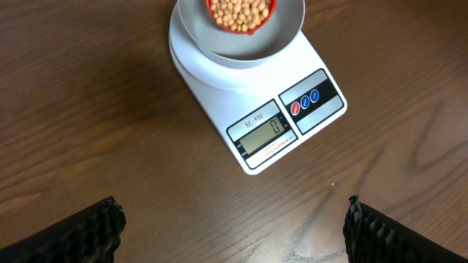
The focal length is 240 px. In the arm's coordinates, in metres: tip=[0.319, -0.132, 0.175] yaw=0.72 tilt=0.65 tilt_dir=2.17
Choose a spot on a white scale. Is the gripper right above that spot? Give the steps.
White scale: at (284, 120)
Where the gripper would land: (219, 190)
Offset right in the image ≈ 0.073 m
Offset up in the image ≈ 0.081 m
Image right, in the arm's axes = (cos(yaw), sin(yaw)) = (cos(0.72), sin(0.72)) = (0.752, 0.659)
Image up, in the arm's axes = (-sin(yaw), cos(yaw)) = (-0.659, 0.752)
Move = offset right × image right + offset up × image up = 0.073 × (0.752, 0.659) + 0.081 × (-0.659, 0.752) = (0.002, 0.109) m
Target = tip + move = (0.319, -0.132) + (0.002, 0.109) = (0.321, -0.023) m
Distance to move = √(0.002² + 0.109²) = 0.109 m
Lined up (within 0.02 m)? 0.109 ≥ 0.02, so no
